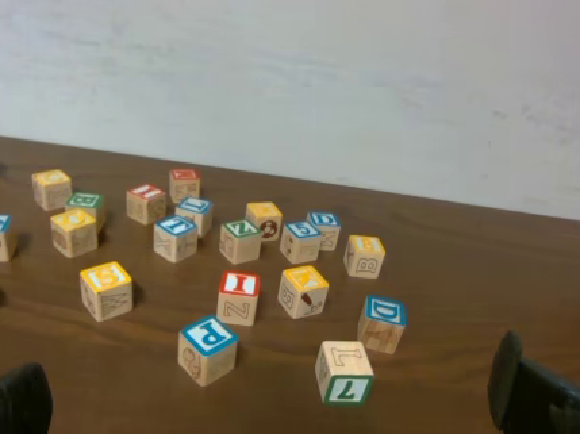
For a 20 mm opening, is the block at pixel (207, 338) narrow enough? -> No
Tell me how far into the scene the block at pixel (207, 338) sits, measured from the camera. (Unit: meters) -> 0.29 m
